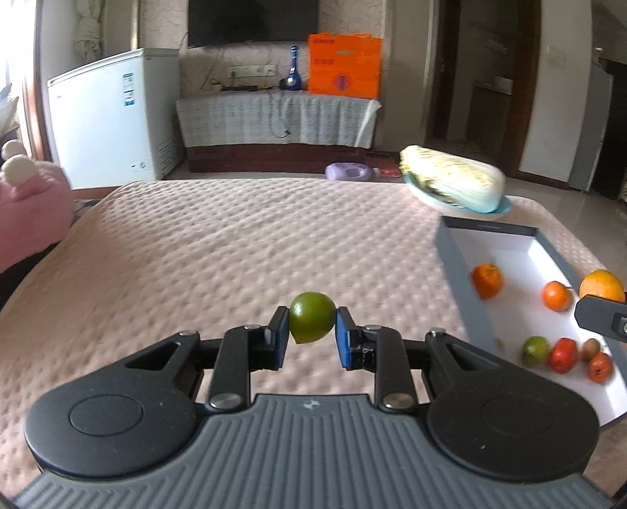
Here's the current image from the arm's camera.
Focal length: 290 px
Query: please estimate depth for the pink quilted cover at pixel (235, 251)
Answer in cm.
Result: approx. 34.9 cm
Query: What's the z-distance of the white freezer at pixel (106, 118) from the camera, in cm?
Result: approx. 132.1 cm
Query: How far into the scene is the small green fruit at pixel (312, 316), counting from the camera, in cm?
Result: approx. 14.8 cm
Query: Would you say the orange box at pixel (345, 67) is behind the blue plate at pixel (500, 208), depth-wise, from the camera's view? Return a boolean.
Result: true
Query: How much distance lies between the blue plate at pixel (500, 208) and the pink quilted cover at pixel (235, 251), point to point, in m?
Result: approx. 0.442 m
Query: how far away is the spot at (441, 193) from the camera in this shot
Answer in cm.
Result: approx. 49.5 cm
